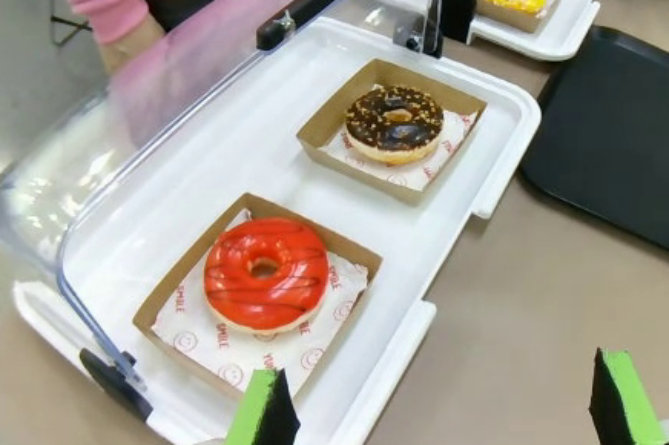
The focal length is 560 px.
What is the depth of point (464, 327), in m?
0.428
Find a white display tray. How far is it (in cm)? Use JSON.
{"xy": [235, 148], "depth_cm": 52.2}
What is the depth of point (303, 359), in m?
0.389
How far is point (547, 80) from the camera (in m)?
0.636
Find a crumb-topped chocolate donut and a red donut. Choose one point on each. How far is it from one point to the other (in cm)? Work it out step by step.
Crumb-topped chocolate donut: at (392, 121), depth ≈ 52.5 cm
Red donut: at (266, 273), depth ≈ 40.6 cm
Gap across the image ≈ 15.9 cm
Depth gap = 52.5 − 40.6 = 11.9 cm
Distance = √(gap across the image² + depth gap²) = √(15.9² + 11.9²) = 19.9 cm
